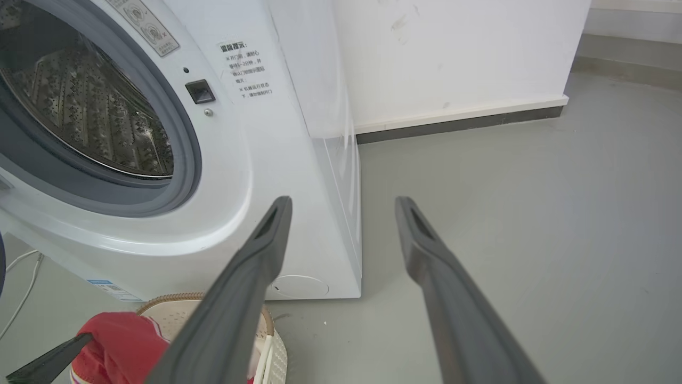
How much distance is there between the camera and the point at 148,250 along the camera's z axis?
1.519 feet

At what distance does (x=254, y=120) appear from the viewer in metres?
0.262

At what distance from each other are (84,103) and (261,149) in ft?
1.754

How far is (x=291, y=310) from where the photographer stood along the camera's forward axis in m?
0.581

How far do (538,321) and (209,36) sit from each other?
0.652 meters

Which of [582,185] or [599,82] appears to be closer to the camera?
[582,185]

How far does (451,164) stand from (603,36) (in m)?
1.034

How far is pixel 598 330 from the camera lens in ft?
1.426

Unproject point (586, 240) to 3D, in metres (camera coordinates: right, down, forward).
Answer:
(0.541, 0.115, 0.552)

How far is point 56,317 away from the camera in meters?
0.686

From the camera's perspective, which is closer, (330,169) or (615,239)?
(330,169)

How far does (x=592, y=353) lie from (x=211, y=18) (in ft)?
2.294

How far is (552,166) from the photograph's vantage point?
723mm

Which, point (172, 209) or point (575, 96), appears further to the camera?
point (575, 96)

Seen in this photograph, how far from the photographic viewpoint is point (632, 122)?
2.556 feet

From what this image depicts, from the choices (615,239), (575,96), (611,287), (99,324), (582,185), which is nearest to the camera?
(99,324)

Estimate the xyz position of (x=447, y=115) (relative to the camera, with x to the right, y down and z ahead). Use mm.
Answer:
(363, -243, 879)

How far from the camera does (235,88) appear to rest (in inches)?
9.48

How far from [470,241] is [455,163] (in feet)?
0.957

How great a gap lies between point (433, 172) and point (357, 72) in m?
0.388

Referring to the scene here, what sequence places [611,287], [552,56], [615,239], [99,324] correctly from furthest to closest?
1. [552,56]
2. [615,239]
3. [611,287]
4. [99,324]

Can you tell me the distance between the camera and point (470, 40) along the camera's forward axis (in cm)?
73.2

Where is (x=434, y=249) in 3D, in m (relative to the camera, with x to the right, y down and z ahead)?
(0.031, 0.020, 0.085)
